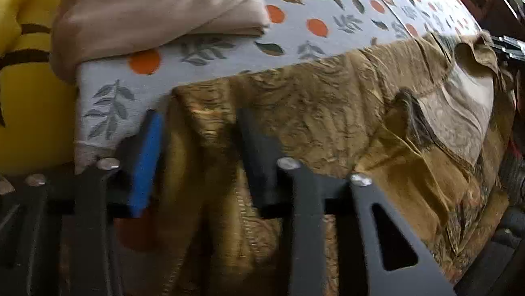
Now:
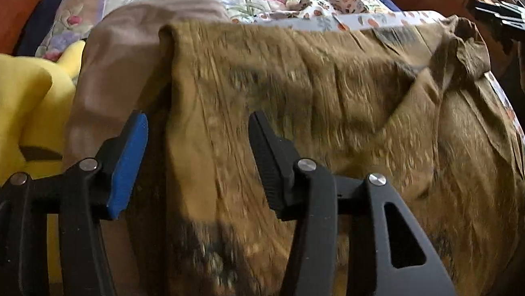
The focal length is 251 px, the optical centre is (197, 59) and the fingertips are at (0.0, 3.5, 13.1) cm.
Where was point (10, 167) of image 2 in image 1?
[6, 34]
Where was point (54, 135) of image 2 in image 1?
[49, 14]
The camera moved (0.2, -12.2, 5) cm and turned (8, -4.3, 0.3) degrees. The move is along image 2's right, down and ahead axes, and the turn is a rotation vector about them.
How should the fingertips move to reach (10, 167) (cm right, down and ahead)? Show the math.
In image 1: (6, 34)
Lens distortion: too large to triangulate
Depth: about 21.2 cm
Right of the camera: about -21.9 cm
Down from the camera: about 12.7 cm
Offset = (right, down, depth) - fingertips = (-21.9, 12.7, 21.2) - (0.0, 3.5, 13.1) = (-21.9, 9.2, 8.1) cm
Would closing now pinch that exact spot? no
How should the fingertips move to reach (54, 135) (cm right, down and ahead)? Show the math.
In image 1: (49, 14)
Lens distortion: too large to triangulate
Depth: about 29.0 cm
Right of the camera: about -19.5 cm
Down from the camera: about 10.3 cm
Offset = (right, down, depth) - fingertips = (-19.5, 10.3, 29.0) - (0.0, 3.5, 13.1) = (-19.5, 6.8, 15.9) cm
Would closing now pinch that exact spot? no
